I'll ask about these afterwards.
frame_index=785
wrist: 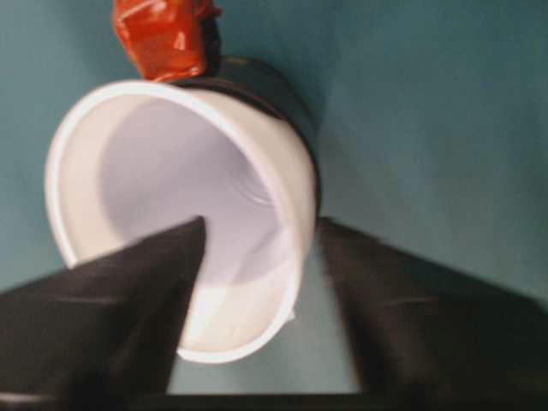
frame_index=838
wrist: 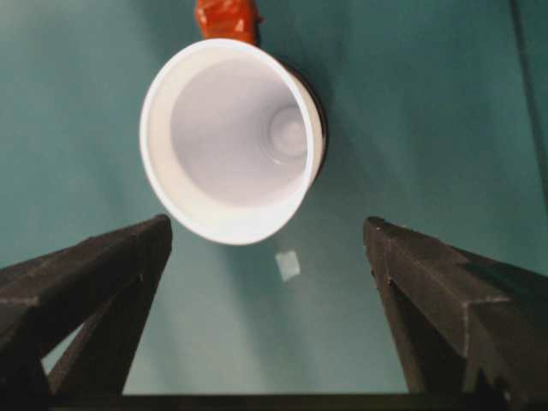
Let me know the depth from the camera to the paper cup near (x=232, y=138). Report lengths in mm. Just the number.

267

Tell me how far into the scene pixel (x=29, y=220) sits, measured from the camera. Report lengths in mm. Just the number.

325

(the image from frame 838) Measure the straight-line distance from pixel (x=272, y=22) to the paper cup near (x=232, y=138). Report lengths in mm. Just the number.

69

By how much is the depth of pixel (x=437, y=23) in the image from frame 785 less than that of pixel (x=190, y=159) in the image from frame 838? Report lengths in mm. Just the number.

41

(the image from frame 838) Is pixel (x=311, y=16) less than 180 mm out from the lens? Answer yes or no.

No.

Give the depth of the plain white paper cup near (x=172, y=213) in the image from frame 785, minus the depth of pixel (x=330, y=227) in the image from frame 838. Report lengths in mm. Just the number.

-128

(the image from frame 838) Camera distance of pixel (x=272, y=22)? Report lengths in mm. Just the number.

282

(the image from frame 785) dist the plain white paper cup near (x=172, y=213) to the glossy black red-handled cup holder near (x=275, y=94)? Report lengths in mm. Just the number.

67

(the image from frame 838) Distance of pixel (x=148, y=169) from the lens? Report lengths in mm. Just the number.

226

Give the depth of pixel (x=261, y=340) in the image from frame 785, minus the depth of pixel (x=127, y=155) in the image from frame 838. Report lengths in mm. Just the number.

-160

